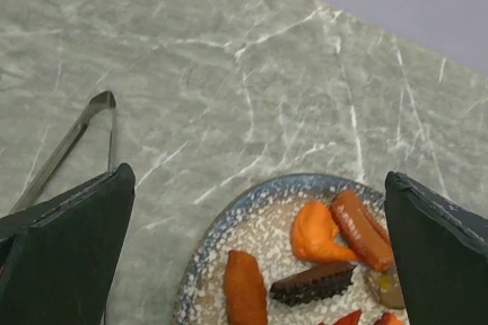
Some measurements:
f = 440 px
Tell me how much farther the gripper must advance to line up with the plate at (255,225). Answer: Roughly 8.4 centimeters ahead of the tips.
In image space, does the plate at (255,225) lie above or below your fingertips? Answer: The plate at (255,225) appears below the fingertips in the photo.
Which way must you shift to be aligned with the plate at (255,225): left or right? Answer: Left for the plate at (255,225).
